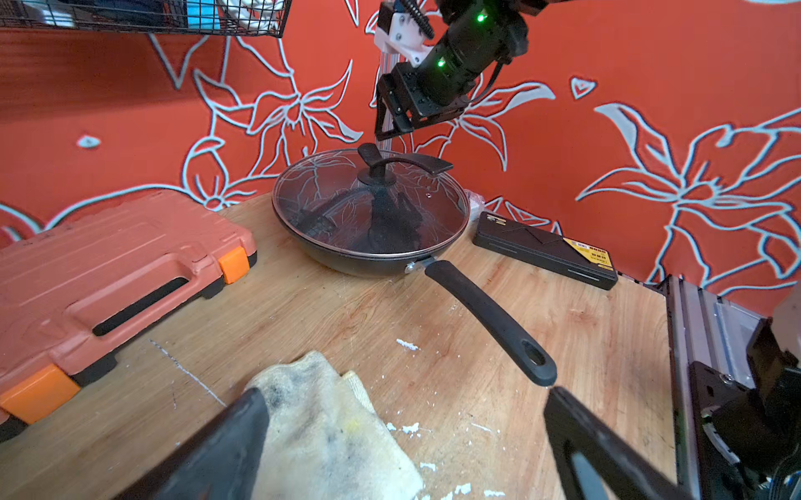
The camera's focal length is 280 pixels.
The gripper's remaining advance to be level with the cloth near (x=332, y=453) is seven centimetres.
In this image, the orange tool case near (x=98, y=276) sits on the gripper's left.
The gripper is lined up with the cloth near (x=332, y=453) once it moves six centimetres left and sixteen centimetres down.
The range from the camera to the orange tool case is thirty centimetres.
